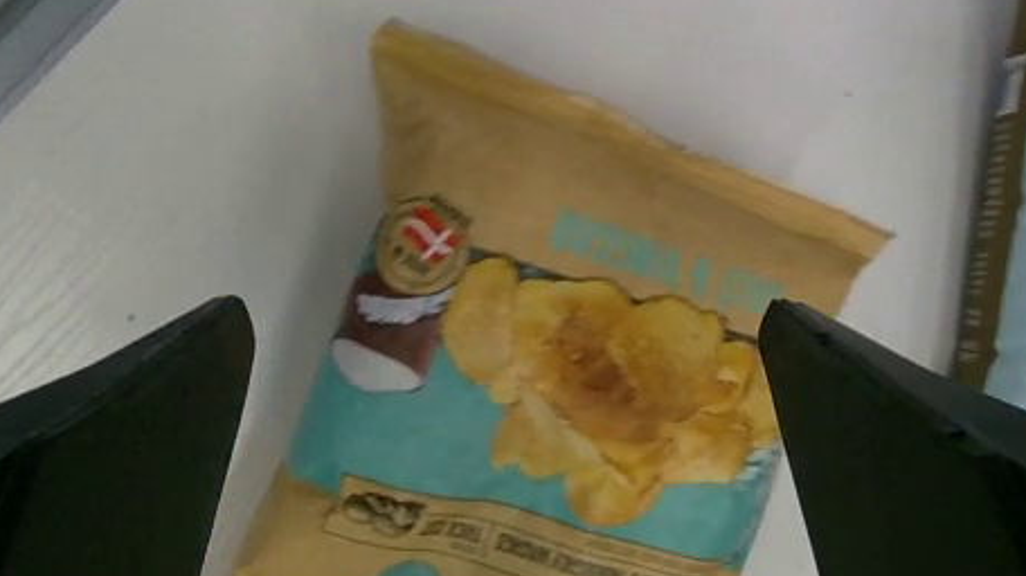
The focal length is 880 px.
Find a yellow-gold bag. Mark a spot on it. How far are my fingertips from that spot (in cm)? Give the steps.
Where the fingertips would meet: at (511, 327), depth ~ 14.9 cm
Yellow-gold bag: at (543, 498), depth ~ 28.2 cm
Ahead = object depth - fingertip depth = 28.2 - 14.9 = 13.3 cm
Right of the fingertips ~ 0.8 cm
Down from the fingertips ~ 7.3 cm
Total distance = sqrt(ahead**2 + right**2 + down**2) = sqrt(13.3**2 + 0.8**2 + 7.3**2) = 15.2 cm
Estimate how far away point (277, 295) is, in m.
0.321
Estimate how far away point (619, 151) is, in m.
0.296
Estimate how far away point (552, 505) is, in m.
0.283
